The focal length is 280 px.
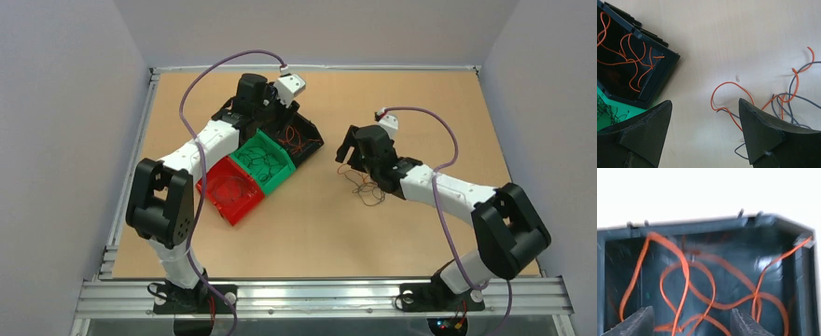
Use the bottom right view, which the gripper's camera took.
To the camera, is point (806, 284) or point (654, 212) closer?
point (806, 284)

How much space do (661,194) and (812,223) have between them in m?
0.16

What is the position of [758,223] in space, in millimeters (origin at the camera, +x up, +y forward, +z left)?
(20, 207, -35)

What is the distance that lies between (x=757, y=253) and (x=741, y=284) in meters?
0.03

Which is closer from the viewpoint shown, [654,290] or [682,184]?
[654,290]

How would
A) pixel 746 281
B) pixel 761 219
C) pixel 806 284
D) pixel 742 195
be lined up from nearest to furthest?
pixel 761 219, pixel 806 284, pixel 746 281, pixel 742 195

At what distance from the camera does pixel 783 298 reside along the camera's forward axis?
26.3 cm

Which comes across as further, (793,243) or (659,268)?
(659,268)

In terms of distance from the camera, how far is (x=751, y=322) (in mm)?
118

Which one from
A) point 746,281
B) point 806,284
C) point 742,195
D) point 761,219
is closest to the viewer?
point 761,219

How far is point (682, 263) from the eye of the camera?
284mm

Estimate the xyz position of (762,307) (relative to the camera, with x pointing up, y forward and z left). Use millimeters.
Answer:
(-53, 265, -51)

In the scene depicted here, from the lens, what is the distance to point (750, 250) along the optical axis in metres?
0.27

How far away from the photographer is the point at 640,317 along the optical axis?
12.4cm

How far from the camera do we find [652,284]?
0.28 meters

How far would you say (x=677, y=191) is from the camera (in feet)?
1.00

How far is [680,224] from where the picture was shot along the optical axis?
0.22 meters

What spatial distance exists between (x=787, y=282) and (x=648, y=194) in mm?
170

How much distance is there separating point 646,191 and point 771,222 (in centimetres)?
15.7

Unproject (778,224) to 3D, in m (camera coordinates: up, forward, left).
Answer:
(0.020, 0.210, -0.051)

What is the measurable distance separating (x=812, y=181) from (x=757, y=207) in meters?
0.06

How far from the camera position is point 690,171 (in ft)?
1.01

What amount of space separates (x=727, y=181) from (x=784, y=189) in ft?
0.19
